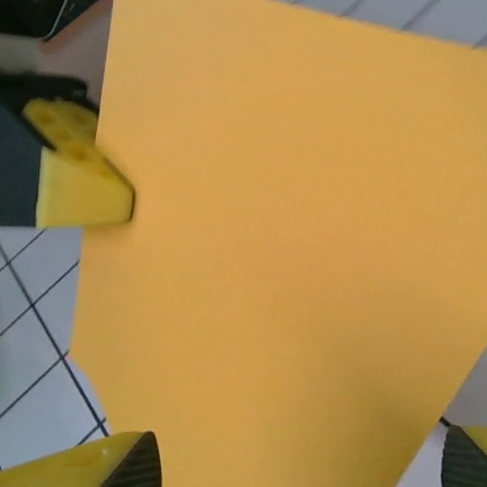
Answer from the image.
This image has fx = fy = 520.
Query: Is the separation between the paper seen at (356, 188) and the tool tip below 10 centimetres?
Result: Yes.
